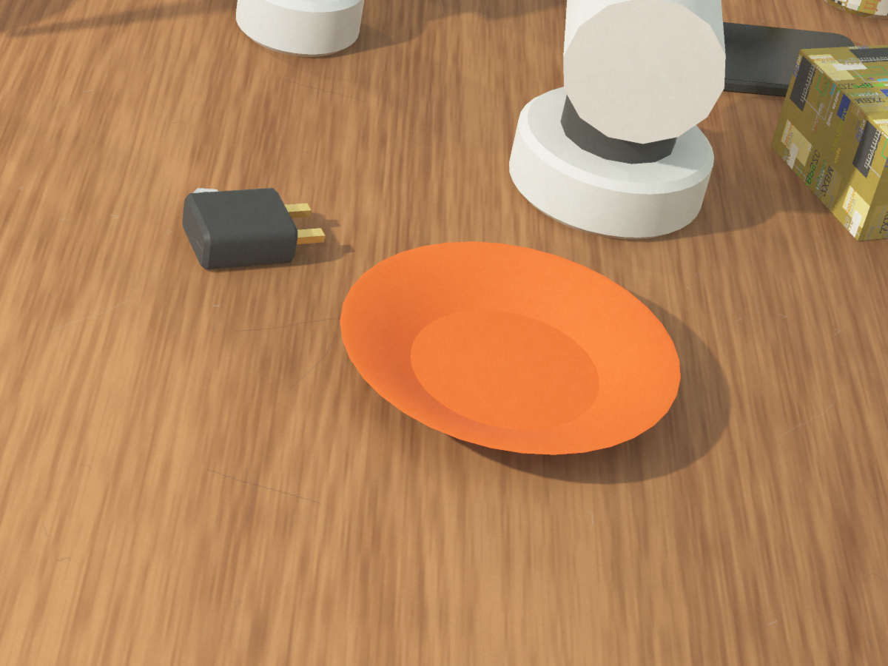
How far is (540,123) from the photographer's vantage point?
1.015m

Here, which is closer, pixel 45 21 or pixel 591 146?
pixel 591 146

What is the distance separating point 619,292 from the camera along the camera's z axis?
3.044ft

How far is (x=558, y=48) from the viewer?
1161 mm

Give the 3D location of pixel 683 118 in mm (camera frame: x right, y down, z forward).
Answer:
(120, -108, 963)

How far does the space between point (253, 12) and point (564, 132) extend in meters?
0.205

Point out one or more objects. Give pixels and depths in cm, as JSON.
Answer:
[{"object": "plate", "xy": [510, 348], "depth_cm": 90.3}]

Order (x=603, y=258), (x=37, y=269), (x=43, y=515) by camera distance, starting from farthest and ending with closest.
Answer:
(x=603, y=258) → (x=37, y=269) → (x=43, y=515)

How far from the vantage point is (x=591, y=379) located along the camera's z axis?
2.933 ft

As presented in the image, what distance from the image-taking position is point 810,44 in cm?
120.5

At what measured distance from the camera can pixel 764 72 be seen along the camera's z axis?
1.163 meters

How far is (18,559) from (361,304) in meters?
0.215

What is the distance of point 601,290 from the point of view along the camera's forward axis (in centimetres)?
93.0

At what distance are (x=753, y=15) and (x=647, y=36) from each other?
0.327 m

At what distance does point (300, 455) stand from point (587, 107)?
10.04 inches

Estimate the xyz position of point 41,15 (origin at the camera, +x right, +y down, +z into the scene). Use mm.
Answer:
(-228, -180, 1089)

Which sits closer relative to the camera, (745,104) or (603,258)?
(603,258)

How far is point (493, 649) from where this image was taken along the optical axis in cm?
75.0
